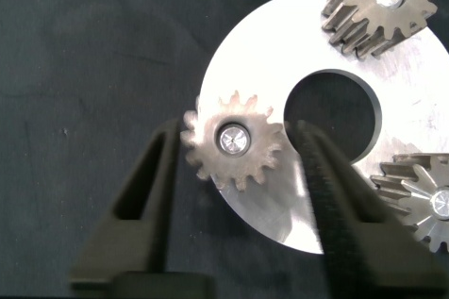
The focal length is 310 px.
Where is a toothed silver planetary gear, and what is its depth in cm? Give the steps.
Position in the image: (234, 141)
Endpoints: (186, 156), (282, 128)
Size in pixels = sqrt((282 - 186)**2 + (156 - 128)**2) = 100 px
True size ~ 4.0 cm
Depth = focal length * true size / size in pixels = 310 * 4.0 / 100 = 12.4 cm
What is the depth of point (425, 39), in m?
0.16
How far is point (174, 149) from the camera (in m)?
0.11
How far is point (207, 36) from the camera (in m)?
0.17
